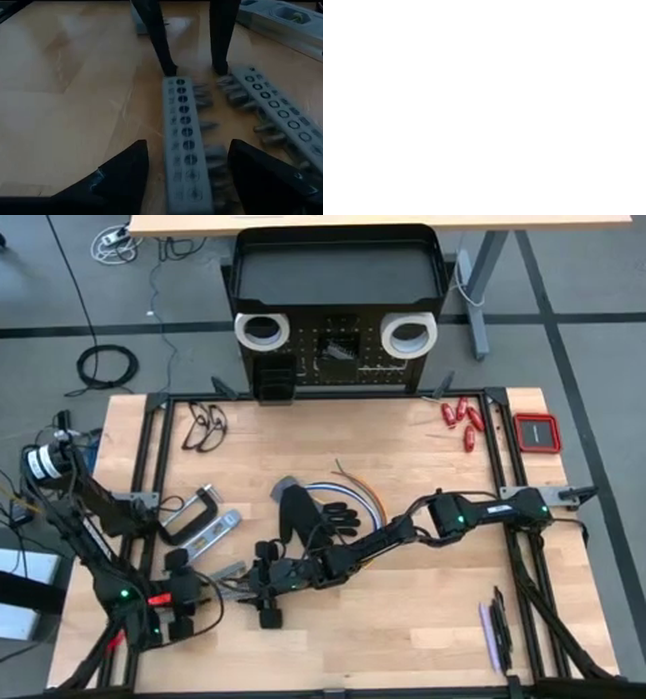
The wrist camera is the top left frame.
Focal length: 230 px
Sideways move to line up with the silver level @ (320, 37), please. Answer: Close to 9.7 cm right.
Looking at the wrist feed, should the fingers be moved up or down to point at the silver level @ (320, 37)? Answer: The gripper should go up.
How much more forward travel do the fingers need to be level with the silver level @ (320, 37)? Answer: About 7.3 cm.
